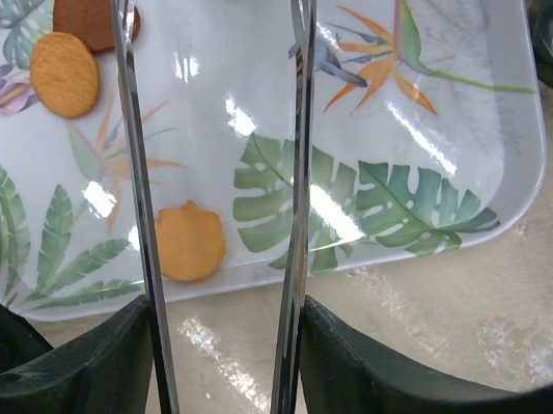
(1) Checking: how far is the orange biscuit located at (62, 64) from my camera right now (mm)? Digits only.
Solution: 217
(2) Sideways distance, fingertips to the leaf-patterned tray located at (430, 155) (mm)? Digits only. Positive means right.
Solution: 108
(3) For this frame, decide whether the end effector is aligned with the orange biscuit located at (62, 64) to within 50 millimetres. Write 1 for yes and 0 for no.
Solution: 0
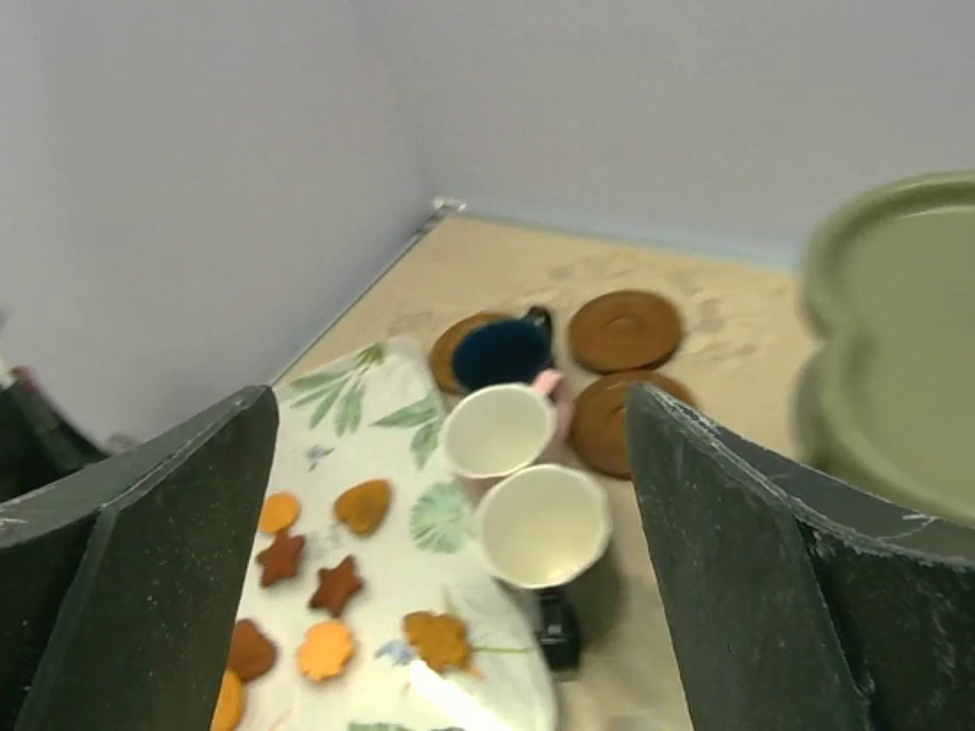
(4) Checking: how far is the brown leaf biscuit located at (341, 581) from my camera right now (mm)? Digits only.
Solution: 546
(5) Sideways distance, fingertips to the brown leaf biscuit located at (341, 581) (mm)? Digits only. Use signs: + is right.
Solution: -86
